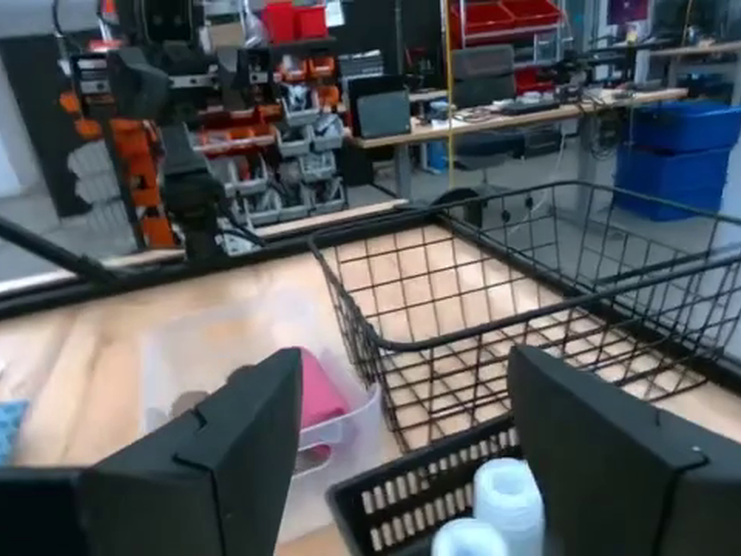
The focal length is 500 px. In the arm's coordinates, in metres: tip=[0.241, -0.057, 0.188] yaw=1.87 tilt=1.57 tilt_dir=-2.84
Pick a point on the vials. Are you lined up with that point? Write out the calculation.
Vials: at (508, 491)
Where the gripper would land if lowered vertically: below the image
Offset right in the image ≈ 0.049 m
Offset up in the image ≈ 0.103 m
Image right, in the arm's axes = (cos(yaw), sin(yaw)) = (cos(1.87), sin(1.87)) = (-0.295, 0.956)
Image up, in the arm's axes = (-sin(yaw), cos(yaw)) = (-0.956, -0.295)
Move = offset right × image right + offset up × image up = 0.049 × (-0.295, 0.956) + 0.103 × (-0.956, -0.295) = (-0.113, 0.016) m
New position = tip + move = (0.241, -0.057) + (-0.113, 0.016) = (0.128, -0.041) m
Distance to move = √((-0.113)² + 0.016²) = 0.114 m
Lined up (within 0.02 m)? 0.114 ≥ 0.02, so no
